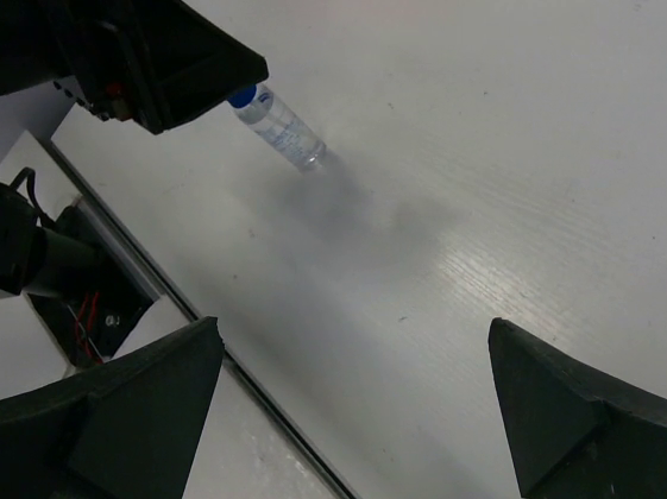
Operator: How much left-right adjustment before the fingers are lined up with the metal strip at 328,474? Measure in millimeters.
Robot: 24 millimetres to the left or so.
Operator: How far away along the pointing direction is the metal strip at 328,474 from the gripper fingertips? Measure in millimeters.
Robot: The metal strip at 328,474 is 16 millimetres ahead.
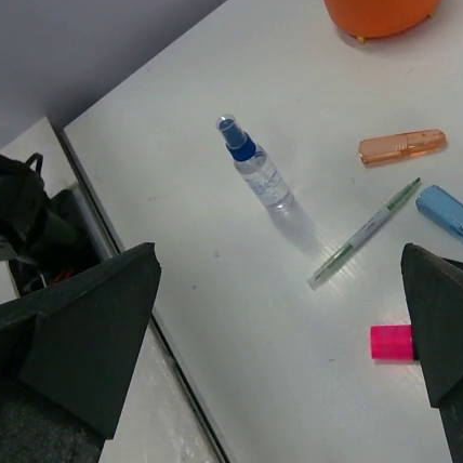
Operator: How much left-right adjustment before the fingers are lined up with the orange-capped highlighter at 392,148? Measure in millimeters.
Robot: 101 millimetres to the right or so.
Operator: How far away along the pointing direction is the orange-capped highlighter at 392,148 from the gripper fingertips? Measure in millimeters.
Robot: The orange-capped highlighter at 392,148 is 232 millimetres ahead.
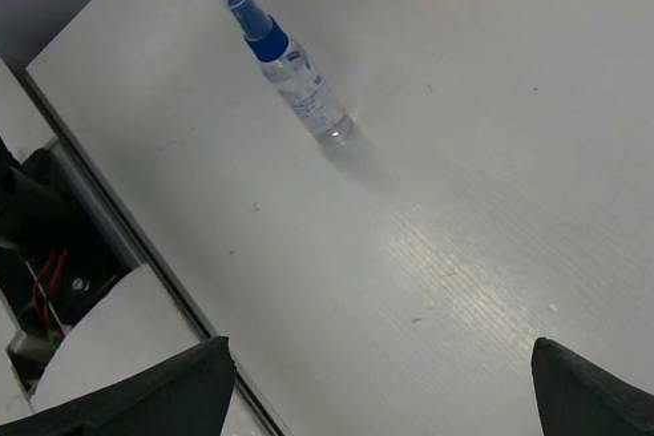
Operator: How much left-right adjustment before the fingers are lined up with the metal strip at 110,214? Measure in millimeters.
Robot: 248 millimetres to the left or so.
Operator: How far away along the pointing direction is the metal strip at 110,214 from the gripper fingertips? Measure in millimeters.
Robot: The metal strip at 110,214 is 252 millimetres ahead.
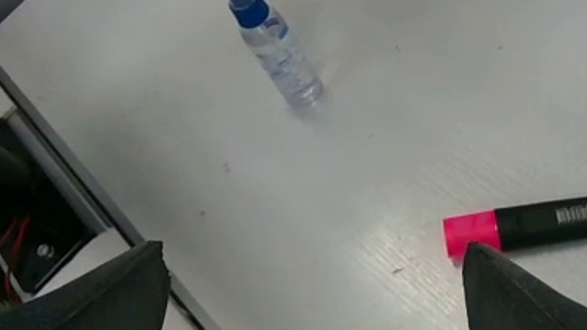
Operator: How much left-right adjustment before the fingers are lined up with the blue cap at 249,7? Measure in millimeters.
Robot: 52 millimetres to the left or so.
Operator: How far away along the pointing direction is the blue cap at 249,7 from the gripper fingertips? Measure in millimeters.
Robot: The blue cap at 249,7 is 254 millimetres ahead.
